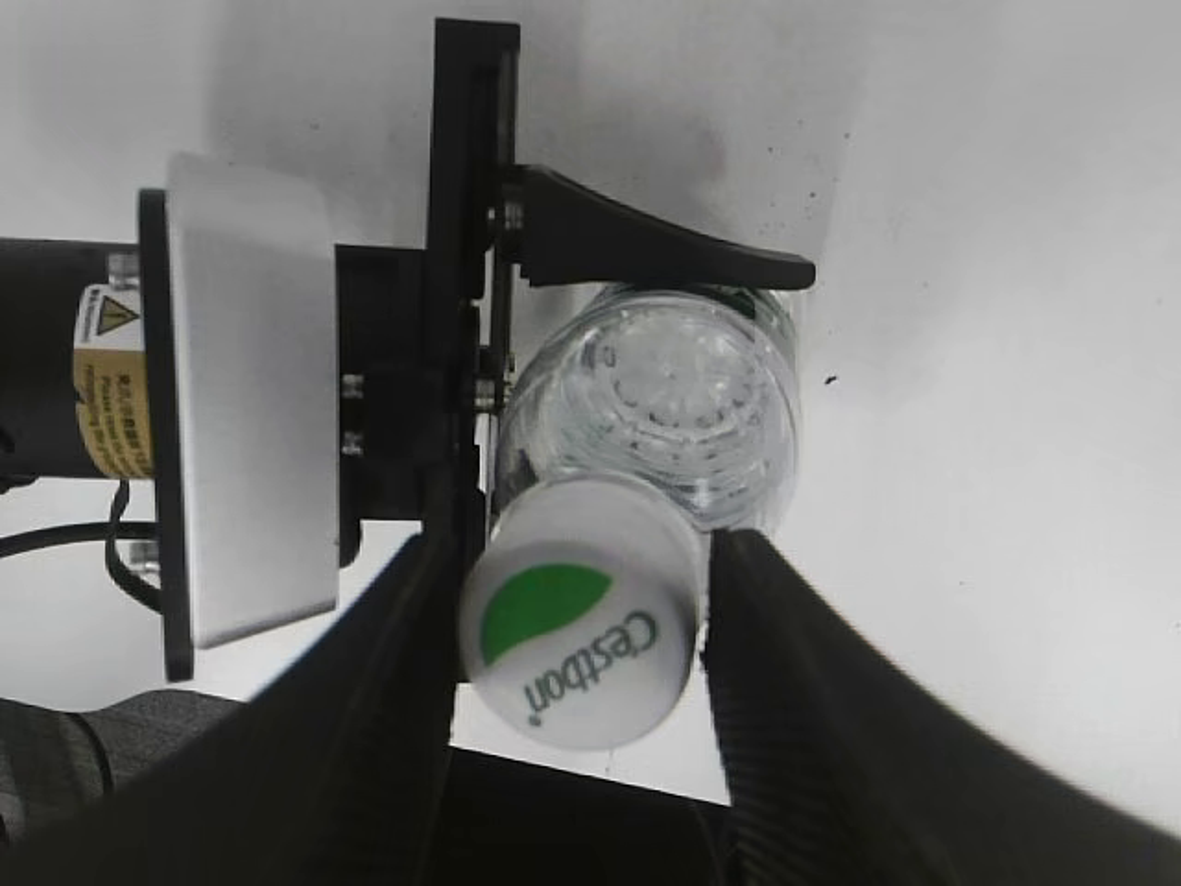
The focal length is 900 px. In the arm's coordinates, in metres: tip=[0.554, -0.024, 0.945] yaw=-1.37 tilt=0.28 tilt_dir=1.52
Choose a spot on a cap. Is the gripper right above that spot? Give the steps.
Cap: pixel (582, 637)
Going straight down, the gripper lands at: (586, 599)
Offset right in the picture: about 0.001 m
Offset up in the picture: about 0.001 m
Picture right, in the arm's axes = (cos(yaw), sin(yaw)) = (cos(-1.37), sin(-1.37)) = (0.199, -0.980)
Picture up, in the arm's axes = (-sin(yaw), cos(yaw)) = (0.980, 0.199)
Move = offset right * picture right + offset up * picture up = 0.001 * (0.199, -0.980) + 0.001 * (0.980, 0.199) = (0.001, -0.001) m
Goal = tip + move = (0.554, -0.024) + (0.001, -0.001) = (0.555, -0.025) m
Distance to move = sqrt(0.001^2 + (-0.001)^2) = 0.001 m
Lined up (within 0.02 m)? 0.001 < 0.02, so yes
